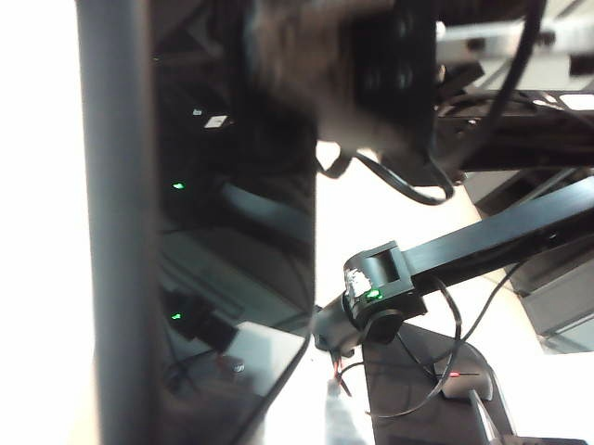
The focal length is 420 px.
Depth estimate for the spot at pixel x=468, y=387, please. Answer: 60.1 cm.
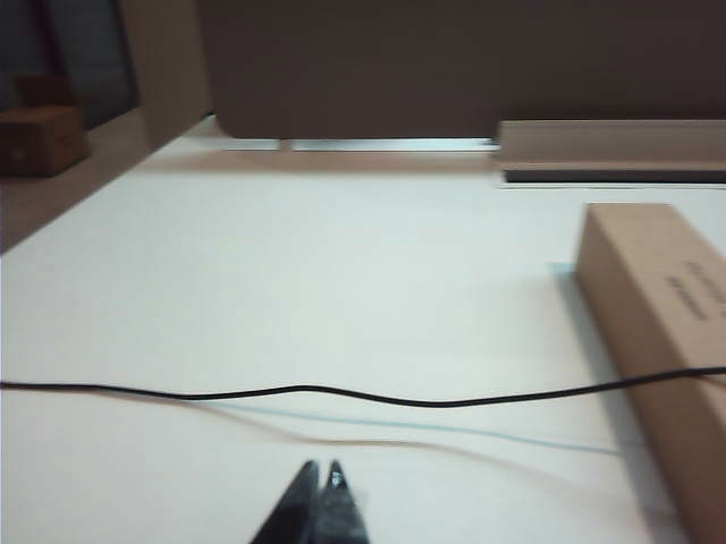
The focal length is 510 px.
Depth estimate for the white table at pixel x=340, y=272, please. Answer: 46.7 cm.
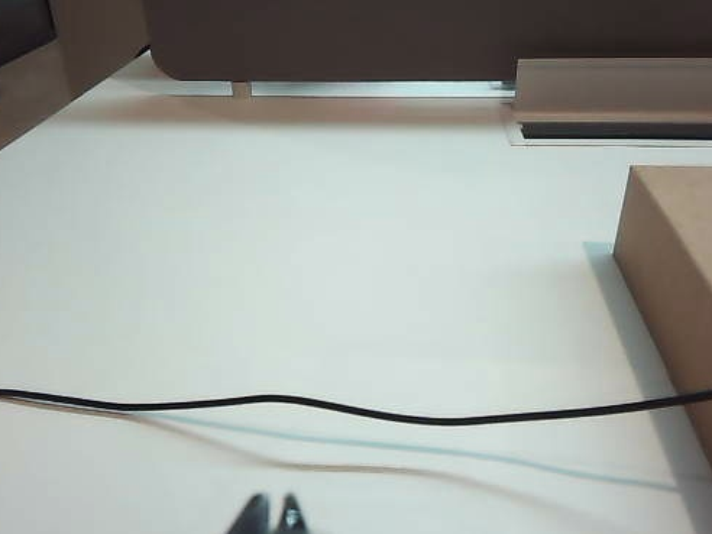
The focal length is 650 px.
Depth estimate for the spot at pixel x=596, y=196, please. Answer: 53.8 cm.
